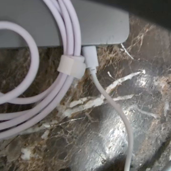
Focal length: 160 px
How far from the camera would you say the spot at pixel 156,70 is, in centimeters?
It's 14.9 cm away.

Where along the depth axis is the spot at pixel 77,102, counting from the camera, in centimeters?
13.9 cm from the camera.

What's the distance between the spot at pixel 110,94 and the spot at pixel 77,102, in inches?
It comes to 1.1 in.

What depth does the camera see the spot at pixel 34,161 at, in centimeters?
Estimated at 13.7 cm.

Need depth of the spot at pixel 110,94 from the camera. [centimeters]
About 14.3 cm.

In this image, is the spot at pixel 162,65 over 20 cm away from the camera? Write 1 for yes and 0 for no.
0

